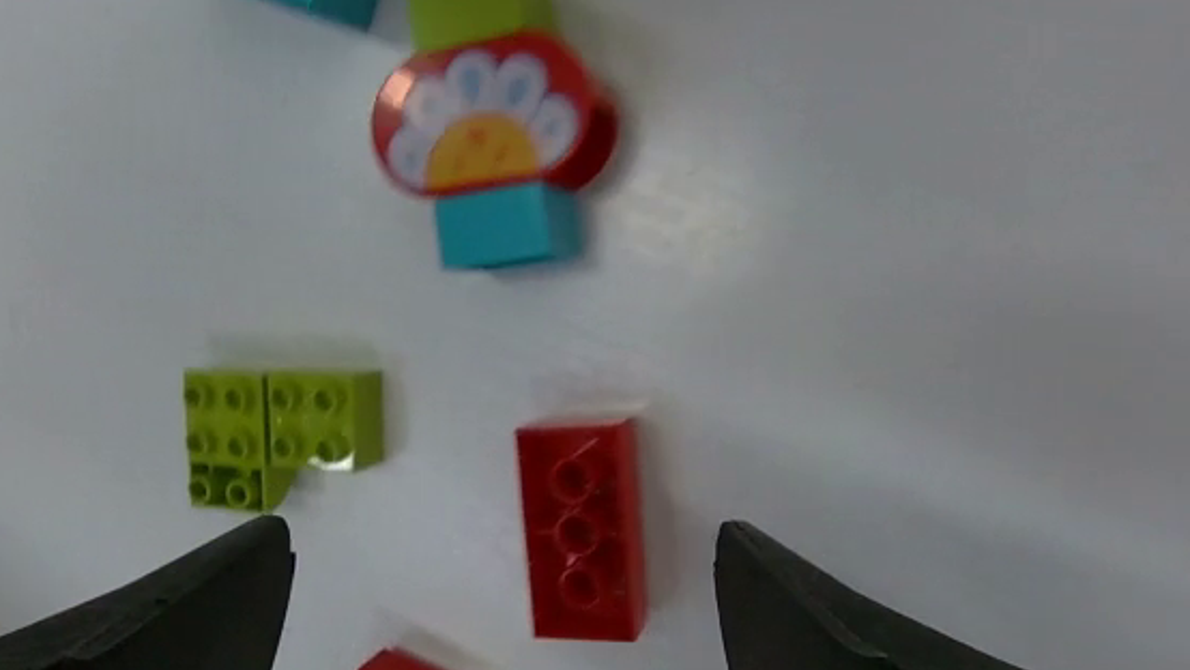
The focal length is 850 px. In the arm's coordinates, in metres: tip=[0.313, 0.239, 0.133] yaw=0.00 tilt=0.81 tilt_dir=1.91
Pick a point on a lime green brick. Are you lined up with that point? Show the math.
Lime green brick: pixel (482, 1)
Going straight down, the gripper lands at: (624, 459)
Error right in the picture ~ -0.035 m
Error up in the picture ~ 0.121 m
Picture right, in the arm's axes = (cos(yaw), sin(yaw)) = (cos(0.00), sin(0.00)) = (1.000, 0.000)
Picture up, in the arm's axes = (-sin(yaw), cos(yaw)) = (0.000, 1.000)
Move = error right * picture right + error up * picture up = -0.035 * (1.000, 0.000) + 0.121 * (0.000, 1.000) = (-0.035, 0.121) m
Goal = tip + move = (0.313, 0.239) + (-0.035, 0.121) = (0.278, 0.360) m
Distance to move = sqrt((-0.035)**2 + 0.121**2) = 0.126 m
Lined up (within 0.02 m)? 0.126 >= 0.02, so no
